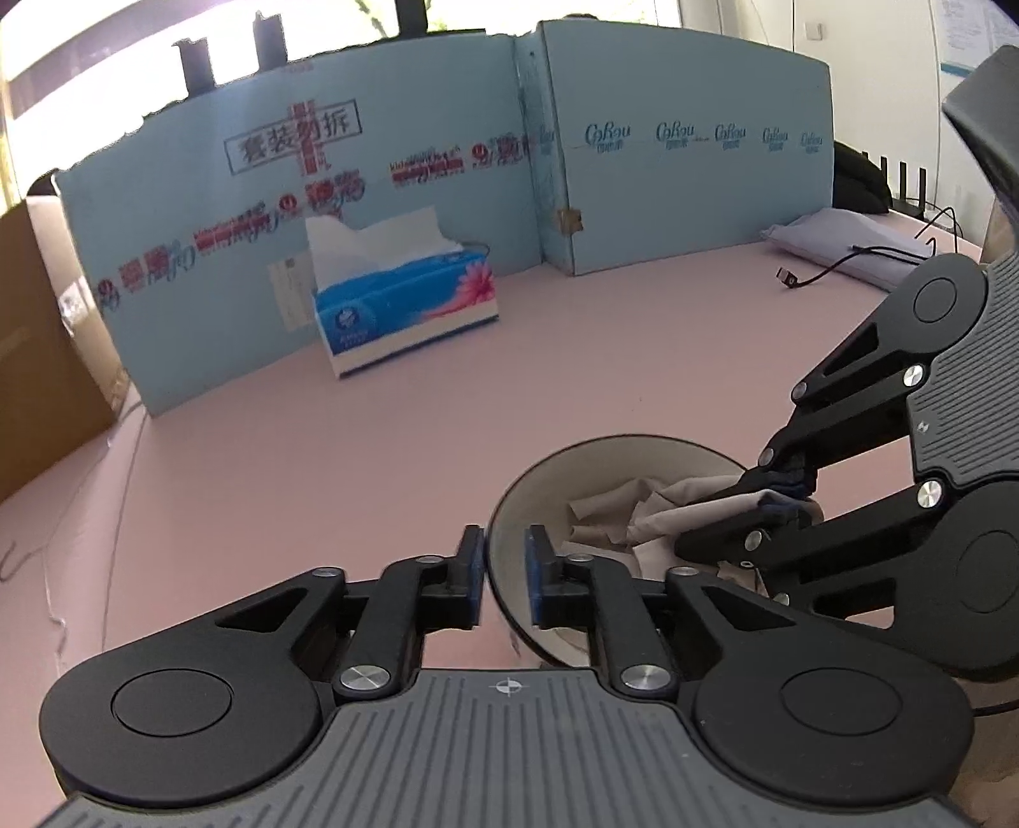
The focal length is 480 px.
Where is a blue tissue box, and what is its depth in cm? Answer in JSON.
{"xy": [373, 317], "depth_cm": 37.1}
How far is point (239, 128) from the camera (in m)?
0.32
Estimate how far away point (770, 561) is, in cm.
12.3
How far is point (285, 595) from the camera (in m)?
0.09
